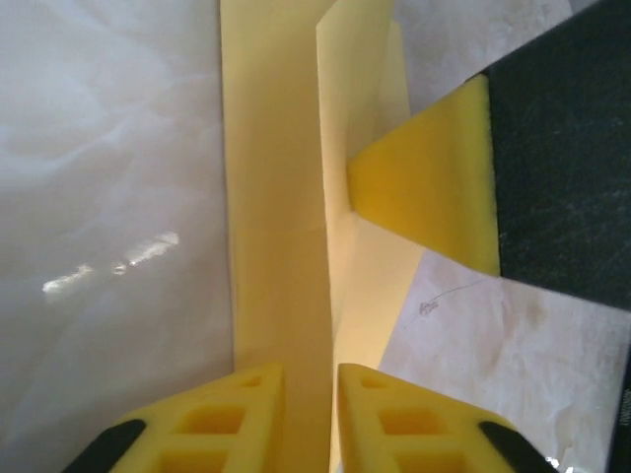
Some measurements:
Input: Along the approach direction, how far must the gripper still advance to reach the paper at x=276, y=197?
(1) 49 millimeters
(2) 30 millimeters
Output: 2
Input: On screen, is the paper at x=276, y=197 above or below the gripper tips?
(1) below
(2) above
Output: 2
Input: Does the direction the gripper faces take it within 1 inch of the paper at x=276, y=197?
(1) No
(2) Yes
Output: 1
